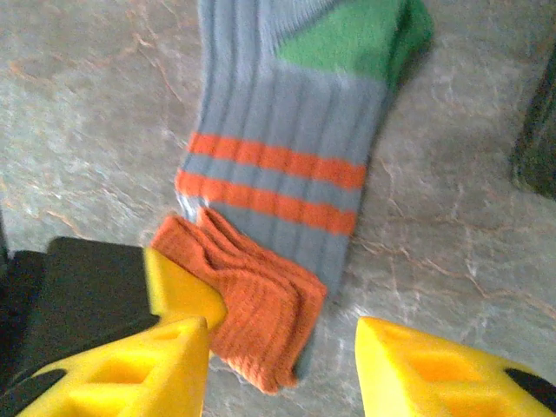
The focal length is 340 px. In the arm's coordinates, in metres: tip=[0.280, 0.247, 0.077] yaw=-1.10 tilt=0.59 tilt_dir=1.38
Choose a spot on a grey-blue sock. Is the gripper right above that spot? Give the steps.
Grey-blue sock: pixel (278, 139)
Where the gripper would land: (347, 273)
Gap right in the image ≈ -0.033 m
Gap up in the image ≈ 0.059 m
Image right, in the arm's axes = (cos(yaw), sin(yaw)) = (cos(-1.10), sin(-1.10)) = (0.454, -0.891)
Image up, in the arm's axes = (-sin(yaw), cos(yaw)) = (0.891, 0.454)
Move = gap right × image right + gap up × image up = -0.033 × (0.454, -0.891) + 0.059 × (0.891, 0.454) = (0.038, 0.056) m
Goal = tip + move = (0.280, 0.247) + (0.038, 0.056) = (0.318, 0.303) m
Length of the move = √(0.038² + 0.056²) = 0.068 m
Lined up (within 0.02 m)? 0.068 ≥ 0.02, so no
